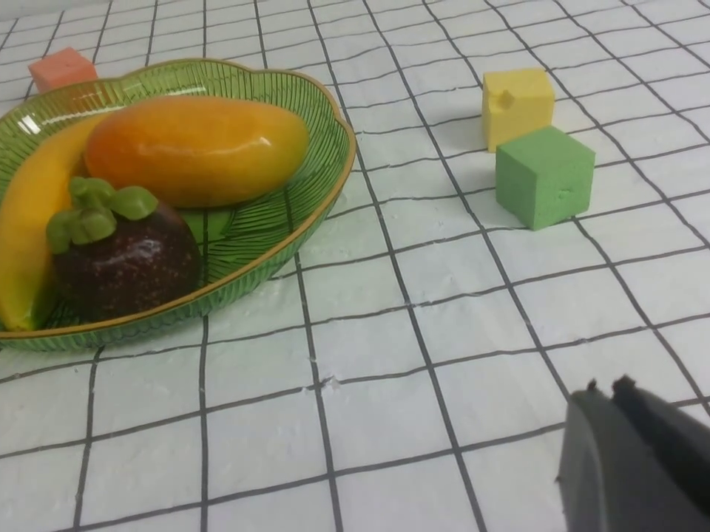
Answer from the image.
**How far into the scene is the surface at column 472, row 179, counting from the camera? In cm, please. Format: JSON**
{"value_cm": 38.0}

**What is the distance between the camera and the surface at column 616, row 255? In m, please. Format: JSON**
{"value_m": 0.318}

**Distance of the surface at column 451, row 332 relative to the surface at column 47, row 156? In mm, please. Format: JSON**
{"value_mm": 235}

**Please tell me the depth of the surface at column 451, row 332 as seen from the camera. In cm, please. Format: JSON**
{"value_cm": 29.4}

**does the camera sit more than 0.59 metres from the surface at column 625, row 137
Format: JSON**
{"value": false}

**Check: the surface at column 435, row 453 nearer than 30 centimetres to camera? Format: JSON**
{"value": true}

